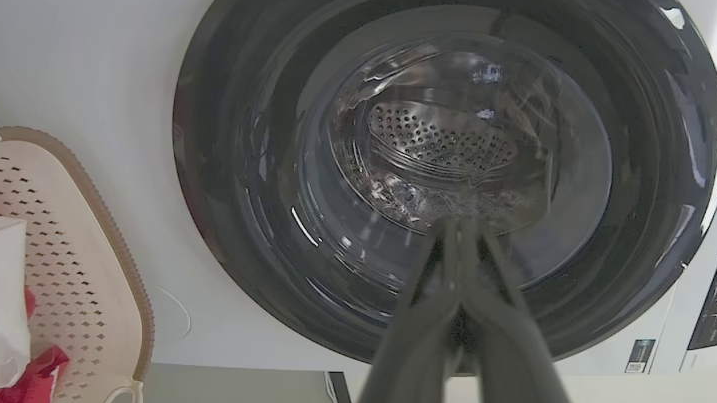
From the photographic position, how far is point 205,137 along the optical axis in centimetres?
46.4

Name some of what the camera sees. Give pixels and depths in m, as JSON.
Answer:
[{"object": "laundry basket", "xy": [88, 253], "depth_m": 0.553}]

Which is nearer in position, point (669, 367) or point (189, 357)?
point (669, 367)

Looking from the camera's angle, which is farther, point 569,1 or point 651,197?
point 651,197

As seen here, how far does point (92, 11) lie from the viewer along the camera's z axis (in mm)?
461

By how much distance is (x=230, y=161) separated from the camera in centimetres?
48.0

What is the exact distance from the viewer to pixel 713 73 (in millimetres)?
349

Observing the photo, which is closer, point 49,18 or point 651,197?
point 651,197

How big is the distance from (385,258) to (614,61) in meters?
0.329

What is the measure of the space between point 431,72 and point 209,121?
0.650 ft

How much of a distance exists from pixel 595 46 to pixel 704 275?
1.134 ft

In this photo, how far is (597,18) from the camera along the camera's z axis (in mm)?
328

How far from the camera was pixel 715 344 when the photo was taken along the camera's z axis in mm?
586

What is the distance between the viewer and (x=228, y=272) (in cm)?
54.9

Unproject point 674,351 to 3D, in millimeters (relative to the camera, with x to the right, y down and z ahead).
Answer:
(419, 205, 582)

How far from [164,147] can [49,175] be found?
98 millimetres

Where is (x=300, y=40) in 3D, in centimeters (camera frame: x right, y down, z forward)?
(-4.7, -13.1, 41.0)

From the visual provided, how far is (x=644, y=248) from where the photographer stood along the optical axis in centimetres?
42.6
